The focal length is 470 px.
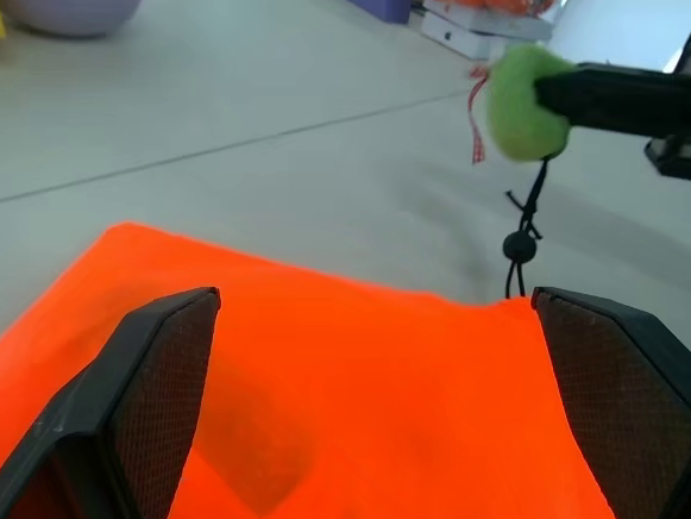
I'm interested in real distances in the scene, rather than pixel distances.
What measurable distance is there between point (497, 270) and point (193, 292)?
0.710 feet

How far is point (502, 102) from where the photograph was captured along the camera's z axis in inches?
9.44

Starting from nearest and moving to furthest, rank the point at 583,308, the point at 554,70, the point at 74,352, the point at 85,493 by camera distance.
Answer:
the point at 85,493 → the point at 583,308 → the point at 74,352 → the point at 554,70

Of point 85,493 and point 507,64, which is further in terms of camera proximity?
point 507,64

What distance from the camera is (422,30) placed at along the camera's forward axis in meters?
0.68

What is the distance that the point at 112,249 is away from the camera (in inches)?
7.84

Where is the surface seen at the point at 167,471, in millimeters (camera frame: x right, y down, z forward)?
(-28, 33, 71)

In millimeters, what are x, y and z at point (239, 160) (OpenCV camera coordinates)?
(-67, -63, 299)

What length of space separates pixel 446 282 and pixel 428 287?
0.042 ft

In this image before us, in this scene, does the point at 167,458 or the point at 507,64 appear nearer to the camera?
the point at 167,458

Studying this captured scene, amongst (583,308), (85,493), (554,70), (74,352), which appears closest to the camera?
(85,493)

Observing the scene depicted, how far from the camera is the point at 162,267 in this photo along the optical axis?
0.20 m

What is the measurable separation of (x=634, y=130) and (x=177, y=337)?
0.805ft

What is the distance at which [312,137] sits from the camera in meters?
0.35

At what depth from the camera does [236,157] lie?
0.30 metres

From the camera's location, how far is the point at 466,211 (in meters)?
0.32

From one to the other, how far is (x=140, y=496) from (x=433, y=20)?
0.71 meters

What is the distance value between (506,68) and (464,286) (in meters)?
0.11

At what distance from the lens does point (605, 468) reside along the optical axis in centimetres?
7.6

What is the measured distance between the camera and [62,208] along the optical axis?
0.22 m

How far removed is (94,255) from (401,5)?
630mm

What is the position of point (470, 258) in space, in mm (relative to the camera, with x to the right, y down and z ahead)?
(73, 0, 278)

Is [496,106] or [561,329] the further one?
[496,106]
